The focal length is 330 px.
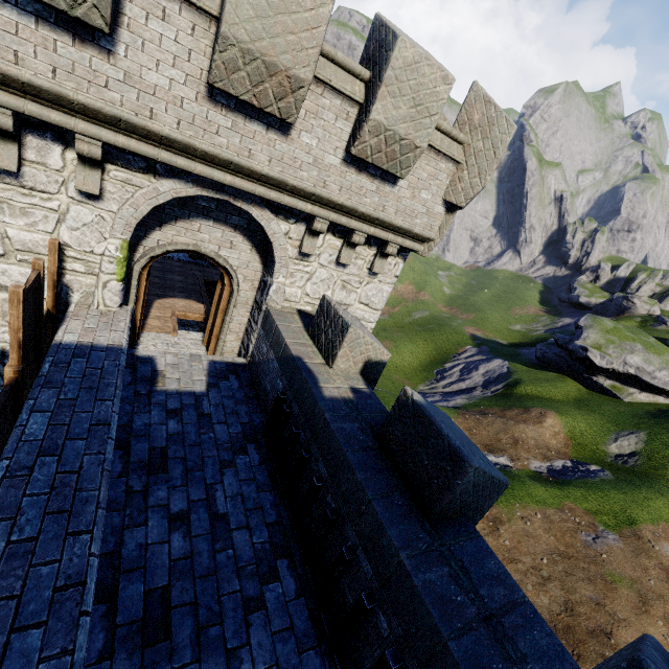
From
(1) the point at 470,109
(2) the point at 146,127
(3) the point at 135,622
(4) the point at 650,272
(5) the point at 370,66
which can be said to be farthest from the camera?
(4) the point at 650,272

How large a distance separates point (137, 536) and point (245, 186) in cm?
560

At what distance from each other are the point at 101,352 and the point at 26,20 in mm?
4308

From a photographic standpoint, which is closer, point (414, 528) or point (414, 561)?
point (414, 561)

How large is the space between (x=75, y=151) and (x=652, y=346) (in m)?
49.0

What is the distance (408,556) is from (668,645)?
22.5 m

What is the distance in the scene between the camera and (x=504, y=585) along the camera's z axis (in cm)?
359

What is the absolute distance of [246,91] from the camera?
5.02 m

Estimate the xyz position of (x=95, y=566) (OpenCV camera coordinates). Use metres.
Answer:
(-2.15, 2.08, 3.01)

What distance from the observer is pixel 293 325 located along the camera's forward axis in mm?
7344

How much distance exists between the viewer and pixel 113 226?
5.88 metres

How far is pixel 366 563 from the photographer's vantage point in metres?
3.88

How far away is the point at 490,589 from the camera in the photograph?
350 centimetres

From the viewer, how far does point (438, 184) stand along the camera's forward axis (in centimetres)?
753

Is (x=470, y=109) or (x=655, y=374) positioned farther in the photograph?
(x=655, y=374)

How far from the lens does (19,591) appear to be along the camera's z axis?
8.76 ft

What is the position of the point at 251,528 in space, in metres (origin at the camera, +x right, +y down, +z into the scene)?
(-1.21, 2.82, 4.87)

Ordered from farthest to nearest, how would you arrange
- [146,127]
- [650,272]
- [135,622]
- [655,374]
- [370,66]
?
[650,272] > [655,374] > [370,66] > [146,127] > [135,622]

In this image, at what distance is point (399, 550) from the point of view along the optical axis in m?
3.50

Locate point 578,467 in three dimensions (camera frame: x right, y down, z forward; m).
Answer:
(19.56, 10.68, 26.81)

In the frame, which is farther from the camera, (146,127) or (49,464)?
(146,127)

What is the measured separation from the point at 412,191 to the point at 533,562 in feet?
69.5

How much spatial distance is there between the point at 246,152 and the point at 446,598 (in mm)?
6700
